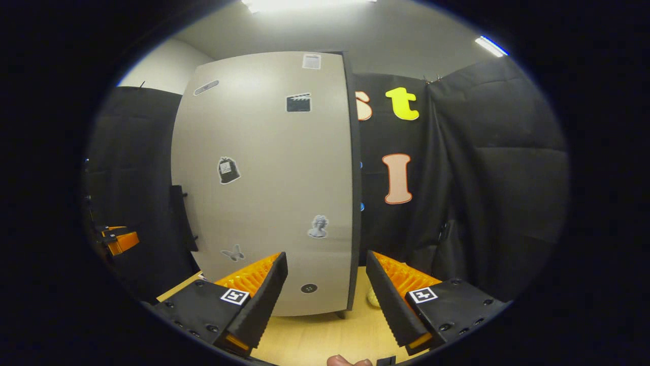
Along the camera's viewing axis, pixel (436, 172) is 77.8 cm out.
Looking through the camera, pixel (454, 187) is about 70.3 cm away.
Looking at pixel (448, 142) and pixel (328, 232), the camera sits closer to pixel (328, 232).
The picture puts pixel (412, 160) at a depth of 81.5 cm.
